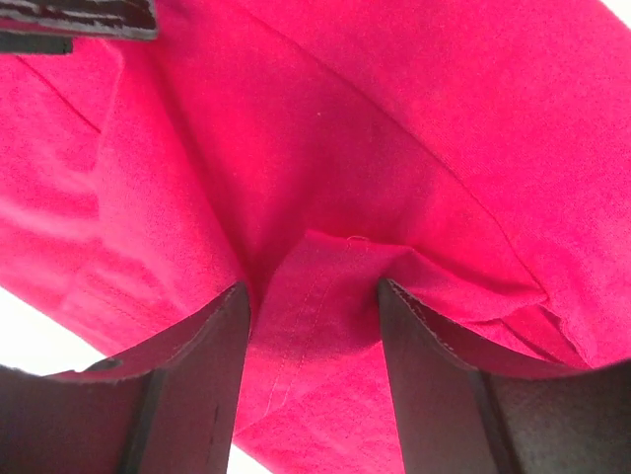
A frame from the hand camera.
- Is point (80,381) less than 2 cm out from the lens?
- no
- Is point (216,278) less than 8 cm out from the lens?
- no
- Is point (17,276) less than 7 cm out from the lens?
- no
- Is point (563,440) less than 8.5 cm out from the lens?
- yes
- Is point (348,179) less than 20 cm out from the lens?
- yes
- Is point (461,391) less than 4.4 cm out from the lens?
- no
